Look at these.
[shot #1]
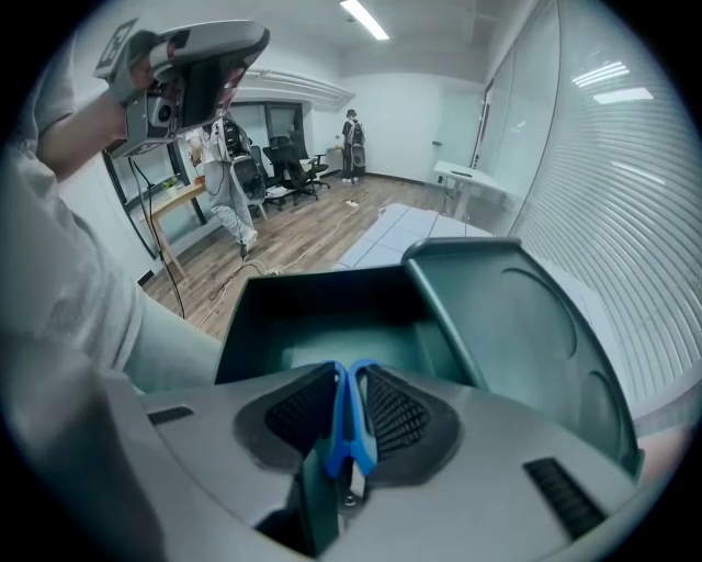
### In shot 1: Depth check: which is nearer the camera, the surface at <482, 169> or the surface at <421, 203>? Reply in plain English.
That's the surface at <482, 169>.

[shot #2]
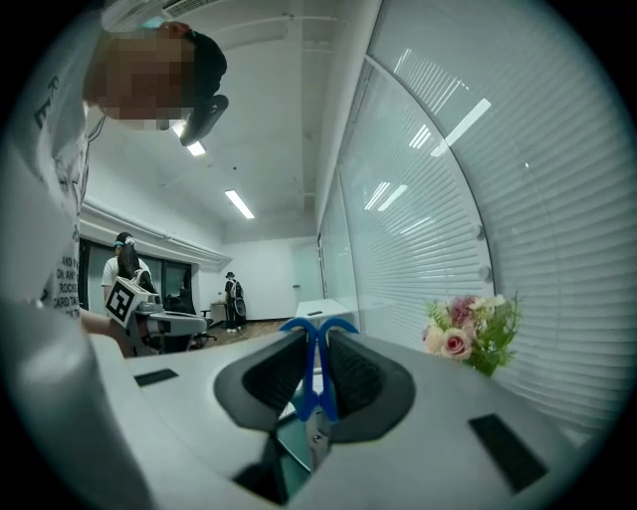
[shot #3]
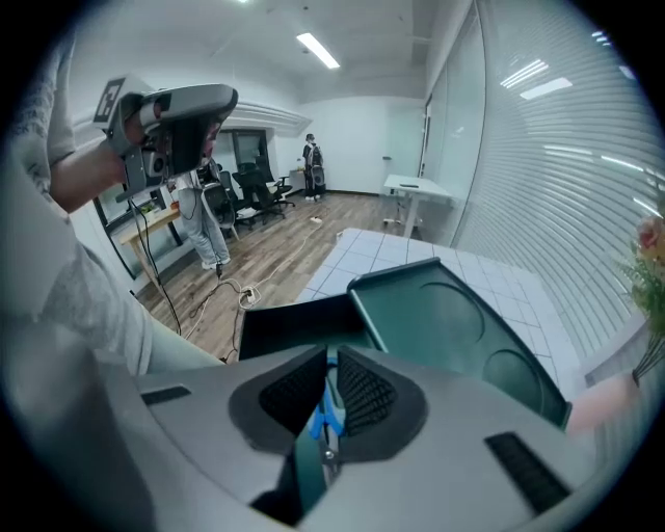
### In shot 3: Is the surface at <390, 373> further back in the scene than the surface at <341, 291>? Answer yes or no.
no

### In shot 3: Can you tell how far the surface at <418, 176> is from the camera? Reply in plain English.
Its depth is about 3.33 m.

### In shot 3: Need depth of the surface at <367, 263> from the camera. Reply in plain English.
0.33 m or so.

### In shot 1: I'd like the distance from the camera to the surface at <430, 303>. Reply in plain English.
The camera is 0.09 m from the surface at <430, 303>.

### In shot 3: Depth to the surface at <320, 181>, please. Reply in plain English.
Looks like 3.65 m.

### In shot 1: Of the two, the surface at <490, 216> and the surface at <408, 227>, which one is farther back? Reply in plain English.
The surface at <490, 216> is further away.

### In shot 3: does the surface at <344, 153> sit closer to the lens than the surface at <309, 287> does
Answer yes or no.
no

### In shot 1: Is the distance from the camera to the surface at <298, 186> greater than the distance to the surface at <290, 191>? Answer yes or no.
no

